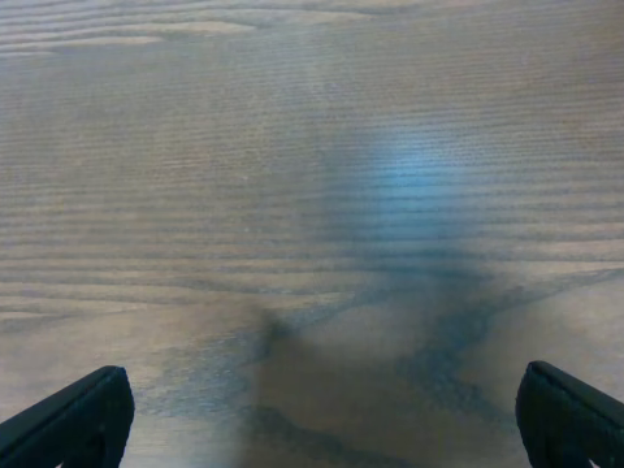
Is point (x=412, y=60) or is point (x=365, y=399) the farther one from the camera? Answer: point (x=412, y=60)
How far apart are point (x=480, y=157) and point (x=436, y=172) in real space, point to point? Answer: 24 mm
Let me check the distance from point (x=365, y=399) to point (x=108, y=211). Answer: 157 mm
Quick one: depth of point (x=235, y=276)? Answer: 194 mm
How far is point (x=233, y=70) away from point (x=235, y=276)? Answer: 133 mm
camera to point (x=436, y=172) longer than camera to point (x=233, y=70)? Yes or no? Answer: no
Depth to point (x=108, y=211), please. Answer: 218 mm
Tell me the distance from the viewpoint to point (x=480, y=157). Answer: 210 mm
